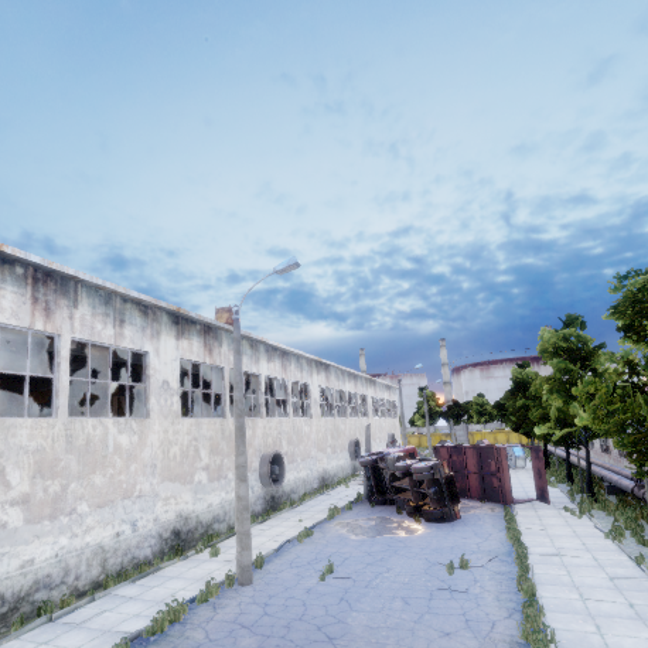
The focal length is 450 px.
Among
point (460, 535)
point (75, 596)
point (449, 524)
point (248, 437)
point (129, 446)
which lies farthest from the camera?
point (248, 437)

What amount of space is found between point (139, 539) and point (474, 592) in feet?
36.7

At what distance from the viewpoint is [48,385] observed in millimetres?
29426

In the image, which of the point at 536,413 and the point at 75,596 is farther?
the point at 536,413

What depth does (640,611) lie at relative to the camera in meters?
11.0

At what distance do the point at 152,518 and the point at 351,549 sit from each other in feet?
25.3

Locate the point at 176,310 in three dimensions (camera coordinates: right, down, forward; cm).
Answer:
(-633, -48, 1880)

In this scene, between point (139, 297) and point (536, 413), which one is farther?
point (536, 413)

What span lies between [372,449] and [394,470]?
25.8 m

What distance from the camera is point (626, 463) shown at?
116 ft

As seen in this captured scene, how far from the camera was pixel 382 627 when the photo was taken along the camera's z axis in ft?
34.1

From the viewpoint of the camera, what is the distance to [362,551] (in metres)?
16.9

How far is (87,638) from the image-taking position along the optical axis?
1002cm

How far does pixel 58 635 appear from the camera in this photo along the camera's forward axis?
1020 centimetres

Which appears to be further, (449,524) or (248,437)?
(248,437)

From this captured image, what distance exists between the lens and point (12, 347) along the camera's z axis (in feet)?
79.3

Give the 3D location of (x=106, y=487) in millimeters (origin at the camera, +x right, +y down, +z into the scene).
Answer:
(-7329, 5546, 14357)

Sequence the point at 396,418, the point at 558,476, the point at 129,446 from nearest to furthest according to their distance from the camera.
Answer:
the point at 129,446 → the point at 558,476 → the point at 396,418

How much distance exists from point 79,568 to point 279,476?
14.0 m

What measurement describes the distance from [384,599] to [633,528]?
38.7 feet

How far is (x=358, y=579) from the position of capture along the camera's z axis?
13738 millimetres

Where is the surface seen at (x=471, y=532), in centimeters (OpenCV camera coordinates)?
(618, 893, 1917)

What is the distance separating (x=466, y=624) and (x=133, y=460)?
461 inches
